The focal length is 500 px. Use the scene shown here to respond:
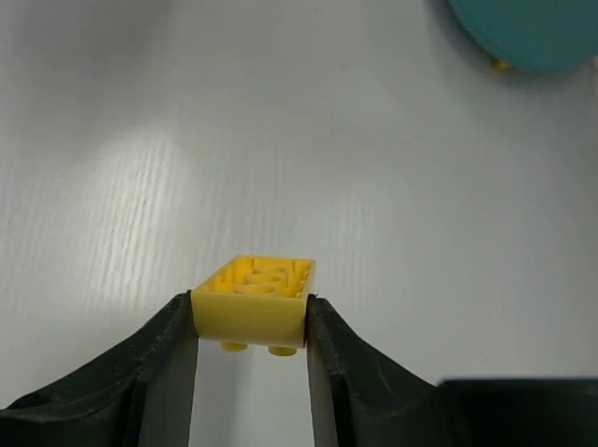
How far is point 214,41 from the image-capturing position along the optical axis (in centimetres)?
29.7

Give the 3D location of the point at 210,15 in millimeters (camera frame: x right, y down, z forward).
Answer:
(-53, -124, 299)

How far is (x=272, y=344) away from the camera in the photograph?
14.0cm

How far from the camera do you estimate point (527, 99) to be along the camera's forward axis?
0.374 meters

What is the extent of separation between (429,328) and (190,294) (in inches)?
8.17

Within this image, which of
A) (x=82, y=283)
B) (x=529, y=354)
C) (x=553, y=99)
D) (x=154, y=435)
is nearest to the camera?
(x=154, y=435)

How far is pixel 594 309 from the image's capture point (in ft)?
1.172

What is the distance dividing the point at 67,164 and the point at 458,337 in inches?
9.91

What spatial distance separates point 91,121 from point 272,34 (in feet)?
0.404

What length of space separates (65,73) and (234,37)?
0.100 m

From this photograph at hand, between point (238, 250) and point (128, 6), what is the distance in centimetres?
15.3

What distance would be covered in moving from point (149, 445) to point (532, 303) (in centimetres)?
31.5

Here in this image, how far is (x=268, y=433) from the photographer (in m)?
0.262

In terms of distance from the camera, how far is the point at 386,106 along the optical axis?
0.330 meters

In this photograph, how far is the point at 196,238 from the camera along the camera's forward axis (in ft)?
0.885

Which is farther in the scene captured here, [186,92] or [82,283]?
[186,92]

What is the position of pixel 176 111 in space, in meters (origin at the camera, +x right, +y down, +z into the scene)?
(-0.070, -0.063, 0.280)

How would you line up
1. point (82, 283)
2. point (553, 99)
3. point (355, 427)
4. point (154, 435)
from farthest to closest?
point (553, 99) → point (82, 283) → point (154, 435) → point (355, 427)

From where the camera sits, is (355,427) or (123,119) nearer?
(355,427)

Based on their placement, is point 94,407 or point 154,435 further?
point 154,435

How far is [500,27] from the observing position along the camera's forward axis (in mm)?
327

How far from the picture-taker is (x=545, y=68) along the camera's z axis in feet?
1.157

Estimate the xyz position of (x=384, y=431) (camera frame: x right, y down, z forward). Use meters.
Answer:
(0.008, 0.020, 0.048)
